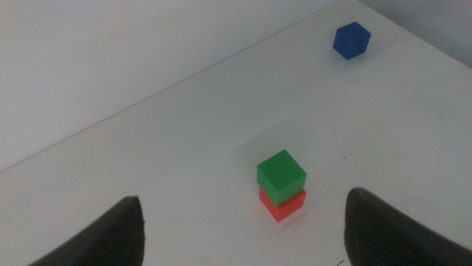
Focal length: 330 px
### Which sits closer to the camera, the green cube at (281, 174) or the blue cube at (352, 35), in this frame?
the green cube

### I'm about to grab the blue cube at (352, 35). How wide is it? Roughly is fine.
78 millimetres

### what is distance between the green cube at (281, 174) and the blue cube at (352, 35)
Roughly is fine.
411 millimetres

